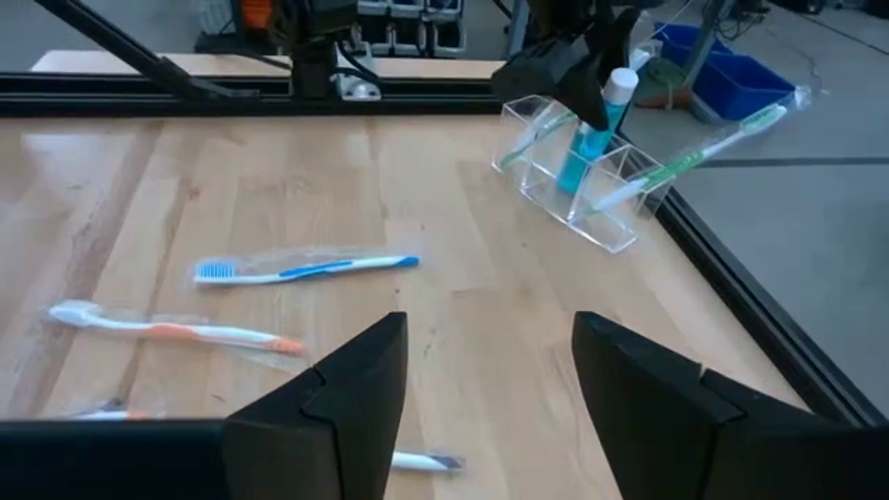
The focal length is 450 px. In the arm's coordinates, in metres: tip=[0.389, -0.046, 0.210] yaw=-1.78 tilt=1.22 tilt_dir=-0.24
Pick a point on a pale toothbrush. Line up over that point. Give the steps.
Pale toothbrush: pixel (767, 117)
Where the gripper would land: below the image
Error right in the image ≈ 0.253 m
Error up in the image ≈ 0.277 m
Image right, in the arm's axes = (cos(yaw), sin(yaw)) = (cos(-1.78), sin(-1.78)) = (-0.208, -0.978)
Image up, in the arm's axes = (-sin(yaw), cos(yaw)) = (0.978, -0.208)
Move = error right · image right + error up · image up = 0.253 · (-0.208, -0.978) + 0.277 · (0.978, -0.208) = (0.218, -0.305) m
Goal = tip + move = (0.389, -0.046) + (0.218, -0.305) = (0.607, -0.351) m
Distance to move = √(0.218² + (-0.305)²) = 0.375 m
Lined up to begin with (within 0.02 m)? 0.375 ≥ 0.02, so no
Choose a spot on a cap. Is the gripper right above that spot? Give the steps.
Cap: pixel (621, 84)
Where the gripper would land: below the image
Error right in the image ≈ 0.138 m
Error up in the image ≈ 0.307 m
Image right, in the arm's axes = (cos(yaw), sin(yaw)) = (cos(-1.78), sin(-1.78)) = (-0.208, -0.978)
Image up, in the arm's axes = (-sin(yaw), cos(yaw)) = (0.978, -0.208)
Move = error right · image right + error up · image up = 0.138 · (-0.208, -0.978) + 0.307 · (0.978, -0.208) = (0.272, -0.199) m
Goal = tip + move = (0.389, -0.046) + (0.272, -0.199) = (0.661, -0.245) m
Distance to move = √(0.272² + (-0.199)²) = 0.337 m
Lined up (within 0.02 m)? 0.337 ≥ 0.02, so no
